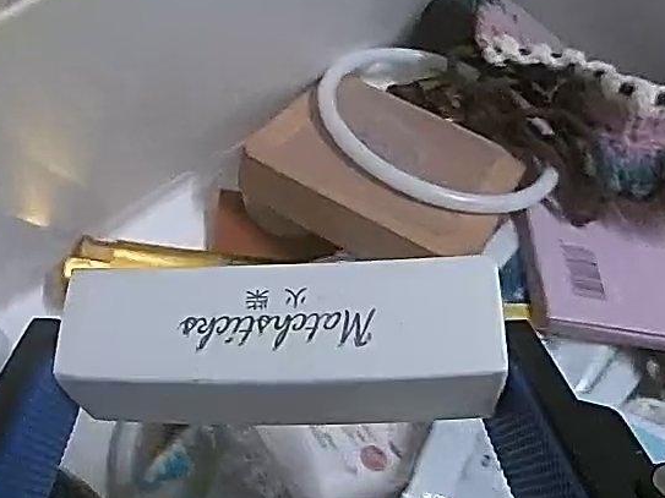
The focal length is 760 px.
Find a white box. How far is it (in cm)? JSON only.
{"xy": [361, 338], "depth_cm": 10.1}
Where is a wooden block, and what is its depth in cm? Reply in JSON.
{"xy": [293, 173], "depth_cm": 21.3}
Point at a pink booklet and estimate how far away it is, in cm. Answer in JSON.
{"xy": [620, 278], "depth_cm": 21.3}
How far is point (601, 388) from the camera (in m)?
0.20
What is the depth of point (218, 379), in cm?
10.0
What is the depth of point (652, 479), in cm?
7.4
